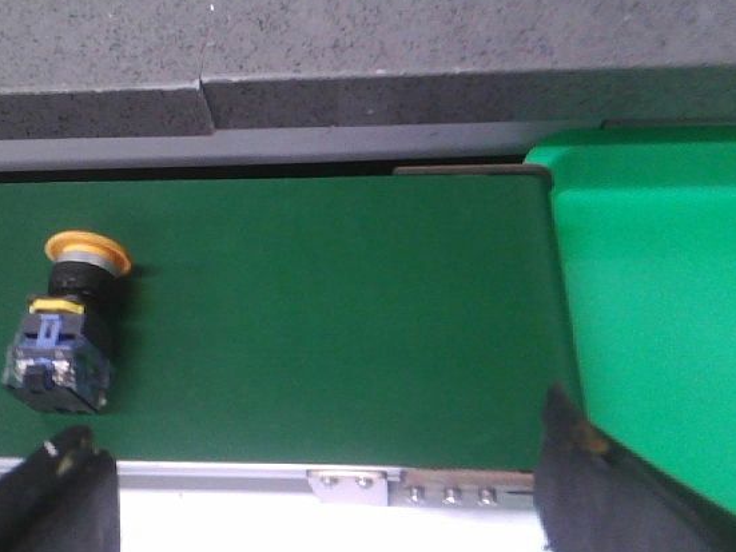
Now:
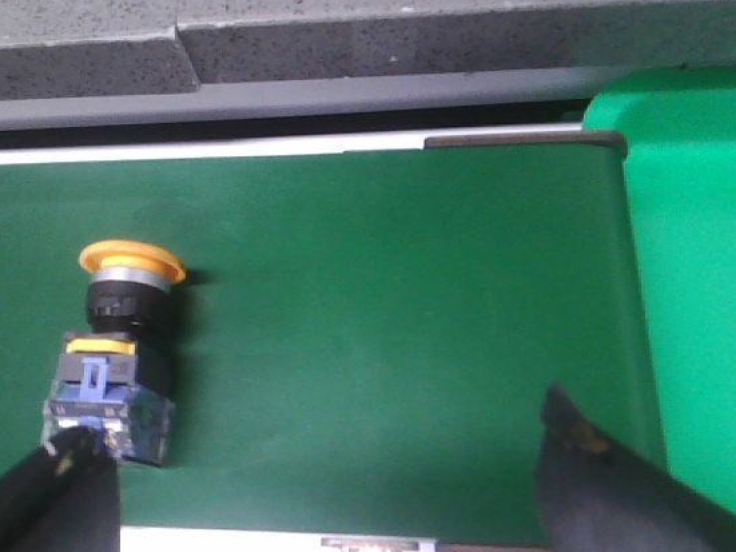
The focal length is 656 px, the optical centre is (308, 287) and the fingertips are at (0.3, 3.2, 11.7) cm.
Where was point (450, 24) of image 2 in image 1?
[414, 84]
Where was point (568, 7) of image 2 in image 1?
[503, 72]
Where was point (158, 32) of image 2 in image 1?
[186, 84]
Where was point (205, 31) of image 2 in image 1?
[222, 84]
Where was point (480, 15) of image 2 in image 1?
[436, 77]
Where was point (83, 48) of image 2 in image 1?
[125, 95]
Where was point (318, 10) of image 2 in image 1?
[312, 70]
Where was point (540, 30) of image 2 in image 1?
[483, 90]
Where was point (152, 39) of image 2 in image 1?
[181, 89]
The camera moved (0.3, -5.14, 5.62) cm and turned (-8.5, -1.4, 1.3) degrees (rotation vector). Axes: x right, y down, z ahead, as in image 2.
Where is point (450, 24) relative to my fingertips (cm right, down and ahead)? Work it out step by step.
Same point in image 1: (414, 84)
Lens distortion: small
Without the rotation = (414, 84) rotated by (8.5, 1.4, -1.3) degrees = (431, -33)
Parallax in y = -33 - 24 = -57 px
Pixels from centre = -33 - 287 = -320 px
Depth = (focal length · move down - pixels from centre · move ahead) / parallax = (656 · (-5.14) - (-320) · 5.62) / (-57) = (-3371.84 - (-1798.4)) / (-57) = -1573.44 / (-57) = 27.6 cm
Right of the camera = (x - centre x) · depth / focal length = (450 - 308) · 27.6 / 656 = 6.0 cm
Down from the camera = (y - centre y) · depth / focal length = (24 - 287) · 27.6 / 656 = -11.1 cm
From the fingertips = (right, down, depth) - fingertips = (6.0, -11.1, 27.6) - (0.3, 3.2, 11.7) = (5.7, -14.3, 15.9) cm
Between the fingers? no
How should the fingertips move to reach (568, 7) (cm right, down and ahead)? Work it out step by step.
Same point in image 1: (503, 72)
Lens distortion: small
Without the rotation = (503, 72) rotated by (8.5, 1.4, -1.3) degrees = (527, -49)
Parallax in y = -49 - 7 = -56 px
Pixels from centre = -49 - 287 = -336 px
Depth = (focal length · move down - pixels from centre · move ahead) / parallax = (656 · (-5.14) - (-336) · 5.62) / (-56) = (-3371.84 - (-1888.32)) / (-56) = -1483.52 / (-56) = 26.5 cm
Right of the camera ≈ 10.3 cm
Down from the camera ≈ -11.2 cm
From the fingertips = (right, down, depth) - fingertips = (10.3, -11.2, 26.5) - (0.3, 3.2, 11.7) = (10.0, -14.4, 14.8) cm
Between the fingers? no
